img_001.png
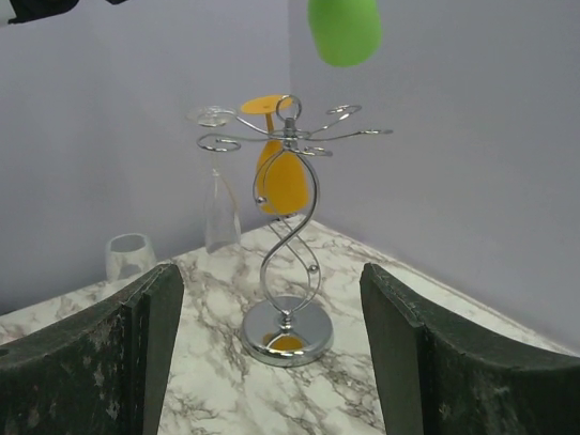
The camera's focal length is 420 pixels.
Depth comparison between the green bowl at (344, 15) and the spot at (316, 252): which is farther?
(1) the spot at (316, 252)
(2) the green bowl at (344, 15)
(1) the spot at (316, 252)
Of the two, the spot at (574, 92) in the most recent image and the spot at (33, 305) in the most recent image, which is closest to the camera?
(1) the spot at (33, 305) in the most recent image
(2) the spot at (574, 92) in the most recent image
(2) the spot at (574, 92) in the most recent image
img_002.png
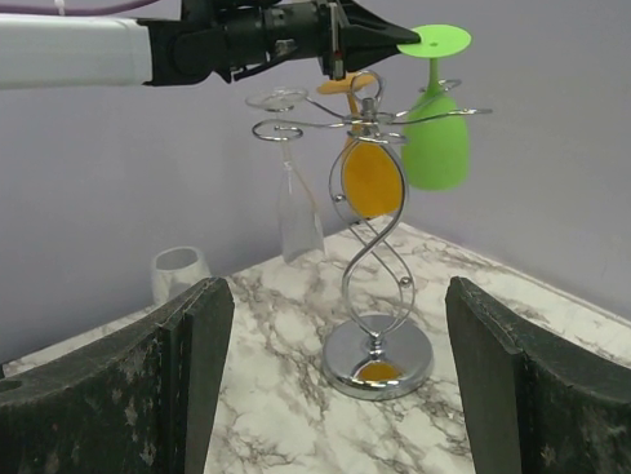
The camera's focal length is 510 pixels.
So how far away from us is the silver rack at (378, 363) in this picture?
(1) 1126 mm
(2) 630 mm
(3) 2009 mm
(2) 630 mm
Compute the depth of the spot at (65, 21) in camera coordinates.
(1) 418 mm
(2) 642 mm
(1) 418 mm
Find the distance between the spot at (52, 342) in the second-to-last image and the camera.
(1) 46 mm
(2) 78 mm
(2) 78 mm
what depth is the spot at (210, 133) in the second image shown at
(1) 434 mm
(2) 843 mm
(2) 843 mm
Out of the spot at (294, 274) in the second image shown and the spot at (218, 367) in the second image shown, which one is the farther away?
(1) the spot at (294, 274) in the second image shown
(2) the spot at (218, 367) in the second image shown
(1) the spot at (294, 274) in the second image shown
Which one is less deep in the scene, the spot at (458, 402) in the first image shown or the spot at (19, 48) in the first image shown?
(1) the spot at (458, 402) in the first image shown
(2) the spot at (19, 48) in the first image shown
(1) the spot at (458, 402) in the first image shown
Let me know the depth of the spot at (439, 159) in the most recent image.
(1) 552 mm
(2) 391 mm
(1) 552 mm
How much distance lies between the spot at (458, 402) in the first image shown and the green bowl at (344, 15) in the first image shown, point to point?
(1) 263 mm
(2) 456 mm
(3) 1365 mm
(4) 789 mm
(2) 456 mm
